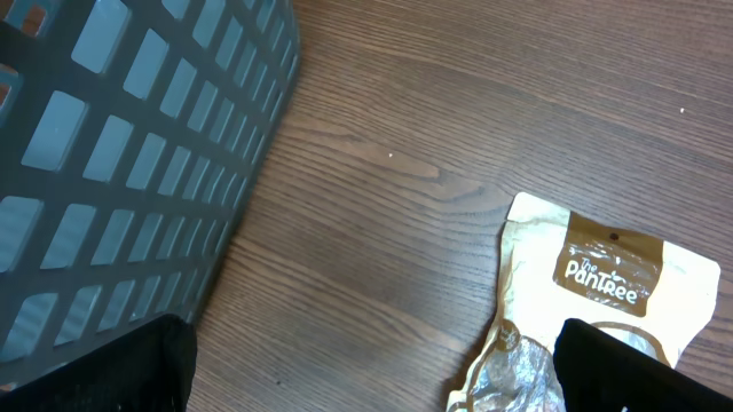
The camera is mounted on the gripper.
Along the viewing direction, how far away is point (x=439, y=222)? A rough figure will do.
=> Looks like 12 inches.
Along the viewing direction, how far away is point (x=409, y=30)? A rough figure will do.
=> Looks like 13 inches.
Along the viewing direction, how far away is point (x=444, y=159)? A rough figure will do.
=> Looks like 12 inches.
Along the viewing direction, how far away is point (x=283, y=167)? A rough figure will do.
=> Looks like 13 inches.
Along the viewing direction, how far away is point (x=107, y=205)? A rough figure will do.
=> Looks like 6 inches.
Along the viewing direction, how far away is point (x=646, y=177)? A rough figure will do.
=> Looks like 12 inches.
